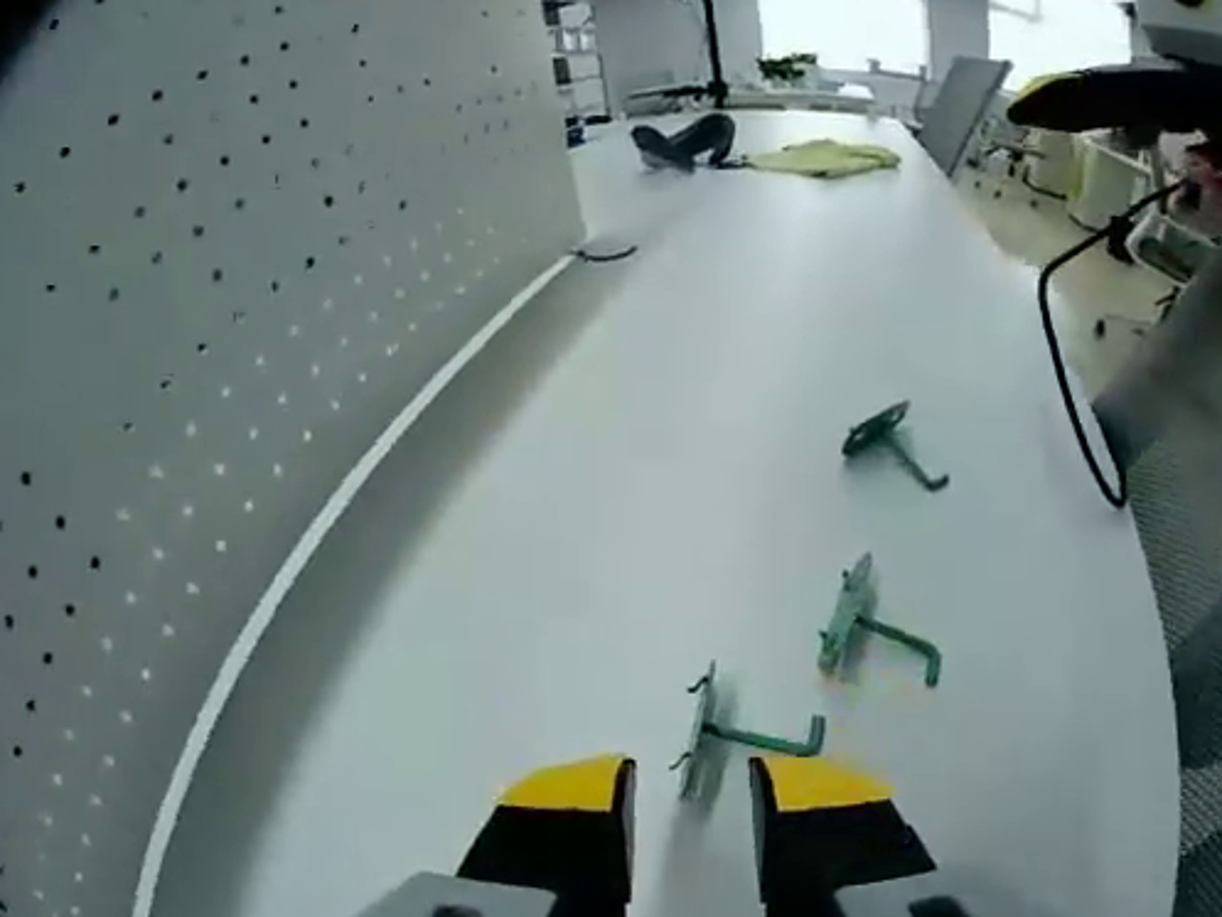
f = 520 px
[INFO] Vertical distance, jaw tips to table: 0.043 m
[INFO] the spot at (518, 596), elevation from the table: 0.000 m
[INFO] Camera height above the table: 0.169 m
